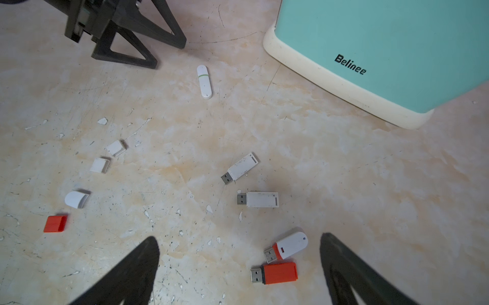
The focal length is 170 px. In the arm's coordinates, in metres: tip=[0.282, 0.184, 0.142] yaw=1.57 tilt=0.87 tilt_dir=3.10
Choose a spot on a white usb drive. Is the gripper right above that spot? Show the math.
White usb drive: pixel (247, 163)
Where the gripper would land: (234, 235)
Offset right in the picture ≈ 0.016 m
Offset up in the picture ≈ 0.085 m
Picture right, in the arm's axes = (cos(yaw), sin(yaw)) = (cos(1.57), sin(1.57)) = (0.001, 1.000)
Picture up, in the arm's axes = (-sin(yaw), cos(yaw)) = (-1.000, 0.001)
Move = offset right × picture right + offset up × picture up = 0.016 × (0.001, 1.000) + 0.085 × (-1.000, 0.001) = (-0.085, 0.016) m
New position = tip + move = (0.282, 0.184) + (-0.085, 0.016) = (0.197, 0.200) m
Length of the move = √((-0.085)² + 0.016²) = 0.086 m
Lined up (within 0.02 m)? 0.086 ≥ 0.02, so no
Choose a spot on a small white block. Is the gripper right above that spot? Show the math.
Small white block: pixel (100, 163)
Where the gripper would land: (234, 235)
Offset right in the picture ≈ -0.178 m
Offset up in the picture ≈ 0.080 m
Picture right, in the arm's axes = (cos(yaw), sin(yaw)) = (cos(1.57), sin(1.57)) = (0.001, 1.000)
Picture up, in the arm's axes = (-sin(yaw), cos(yaw)) = (-1.000, 0.001)
Move = offset right × picture right + offset up × picture up = -0.178 × (0.001, 1.000) + 0.080 × (-1.000, 0.001) = (-0.080, -0.178) m
New position = tip + move = (0.282, 0.184) + (-0.080, -0.178) = (0.202, 0.006) m
Length of the move = √((-0.080)² + (-0.178)²) = 0.195 m
Lined up (within 0.02 m)? 0.195 ≥ 0.02, so no
